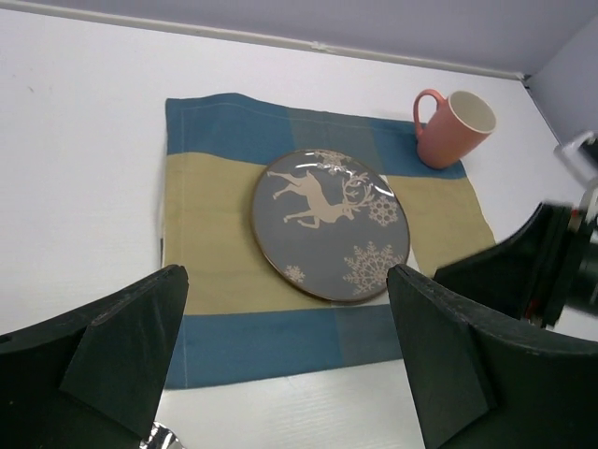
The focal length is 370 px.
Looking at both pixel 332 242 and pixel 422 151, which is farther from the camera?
pixel 422 151

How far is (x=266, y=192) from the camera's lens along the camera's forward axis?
45.1cm

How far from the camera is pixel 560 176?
0.68m

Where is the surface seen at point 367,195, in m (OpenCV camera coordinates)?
(0.091, -0.048, 0.502)

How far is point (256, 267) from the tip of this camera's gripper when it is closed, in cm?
26.2

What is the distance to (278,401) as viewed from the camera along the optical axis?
0.35m

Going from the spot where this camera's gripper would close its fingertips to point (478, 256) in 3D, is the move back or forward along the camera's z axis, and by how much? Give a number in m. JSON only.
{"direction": "forward", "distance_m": 0.139}

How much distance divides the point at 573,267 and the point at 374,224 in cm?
25.2

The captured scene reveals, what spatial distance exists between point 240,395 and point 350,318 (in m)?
0.14

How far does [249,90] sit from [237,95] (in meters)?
0.03

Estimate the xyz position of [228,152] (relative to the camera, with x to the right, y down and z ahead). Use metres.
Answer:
(-0.094, -0.098, 0.467)

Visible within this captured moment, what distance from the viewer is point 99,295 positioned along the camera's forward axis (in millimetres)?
347

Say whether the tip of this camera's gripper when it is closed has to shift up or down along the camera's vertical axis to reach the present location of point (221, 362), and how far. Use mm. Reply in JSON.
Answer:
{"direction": "down", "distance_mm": 112}

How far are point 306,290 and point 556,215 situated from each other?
0.24 meters

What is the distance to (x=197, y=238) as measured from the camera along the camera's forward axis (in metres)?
0.40

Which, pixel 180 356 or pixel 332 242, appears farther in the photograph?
pixel 332 242

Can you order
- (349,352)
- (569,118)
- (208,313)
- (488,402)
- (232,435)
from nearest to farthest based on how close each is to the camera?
(488,402), (232,435), (208,313), (349,352), (569,118)

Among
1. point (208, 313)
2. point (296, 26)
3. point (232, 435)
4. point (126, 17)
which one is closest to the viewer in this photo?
point (232, 435)

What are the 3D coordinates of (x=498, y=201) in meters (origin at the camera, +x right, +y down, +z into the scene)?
(0.322, -0.046, 0.593)

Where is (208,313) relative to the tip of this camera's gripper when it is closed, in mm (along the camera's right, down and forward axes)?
(-88, 68, 219)

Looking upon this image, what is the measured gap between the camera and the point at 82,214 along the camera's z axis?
379 millimetres

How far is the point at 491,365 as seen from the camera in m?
0.07

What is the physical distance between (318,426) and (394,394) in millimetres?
94

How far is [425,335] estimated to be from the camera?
4.22 inches

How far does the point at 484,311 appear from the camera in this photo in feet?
0.30

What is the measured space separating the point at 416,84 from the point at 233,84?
1.150 feet

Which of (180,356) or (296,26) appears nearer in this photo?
(180,356)
